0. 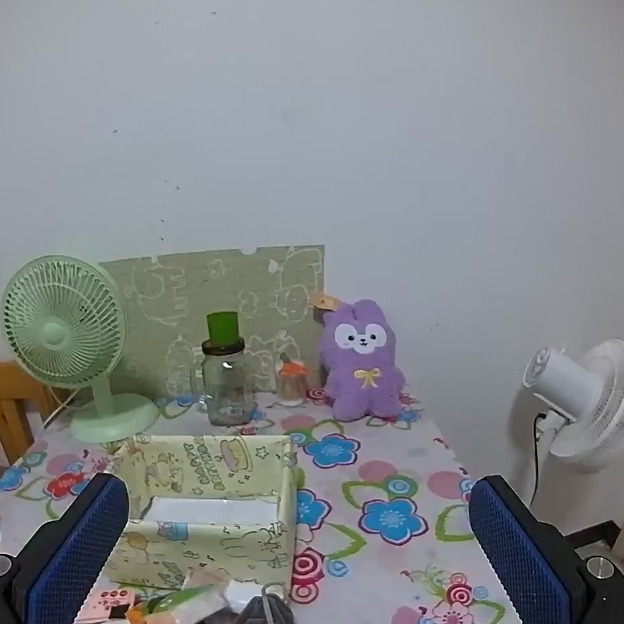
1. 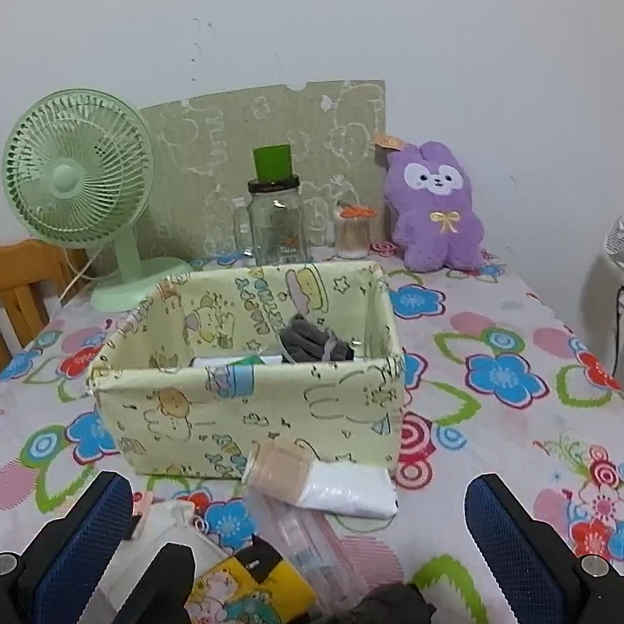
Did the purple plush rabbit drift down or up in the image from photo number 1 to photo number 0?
down

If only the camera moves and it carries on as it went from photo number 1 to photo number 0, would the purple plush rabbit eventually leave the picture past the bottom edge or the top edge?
the bottom edge

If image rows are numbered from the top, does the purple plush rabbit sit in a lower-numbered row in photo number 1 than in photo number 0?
yes

